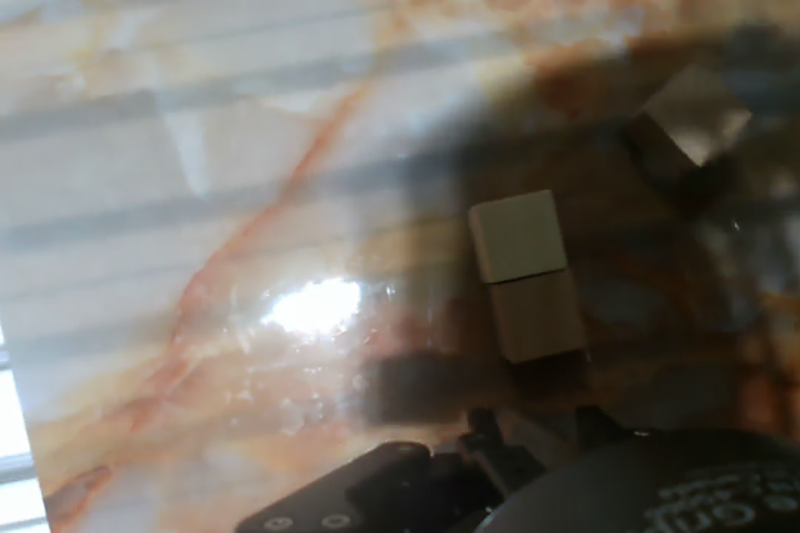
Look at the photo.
1. Does a 0.07m opening suffice to grasp the block at (x=514, y=222) across its width?
Yes.
